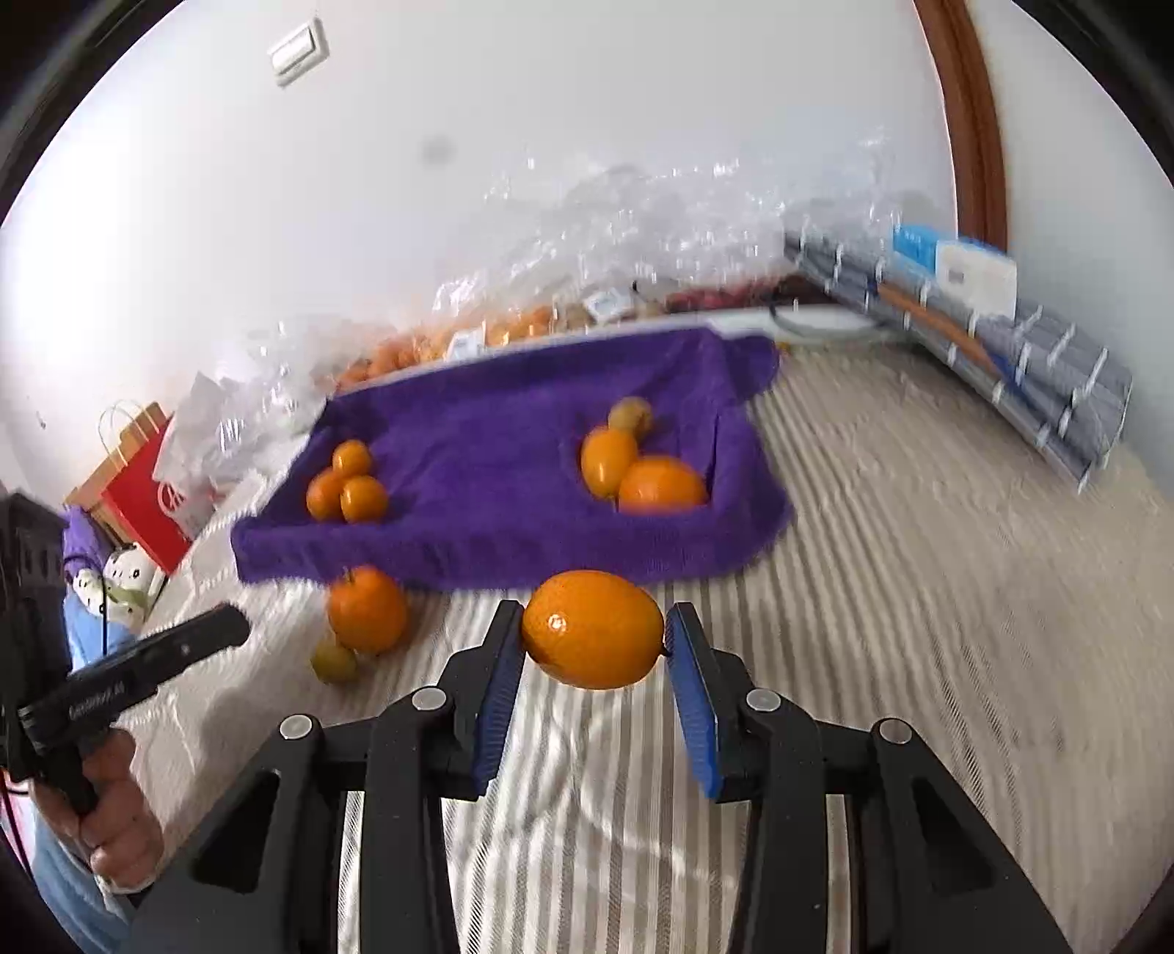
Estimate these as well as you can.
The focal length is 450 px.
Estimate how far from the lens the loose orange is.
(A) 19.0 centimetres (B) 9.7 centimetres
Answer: A
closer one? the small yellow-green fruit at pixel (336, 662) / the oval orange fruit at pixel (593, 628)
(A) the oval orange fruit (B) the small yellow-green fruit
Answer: A
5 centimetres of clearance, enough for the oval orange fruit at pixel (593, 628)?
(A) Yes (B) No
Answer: A
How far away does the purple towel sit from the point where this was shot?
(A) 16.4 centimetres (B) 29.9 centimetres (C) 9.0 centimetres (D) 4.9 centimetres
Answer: B
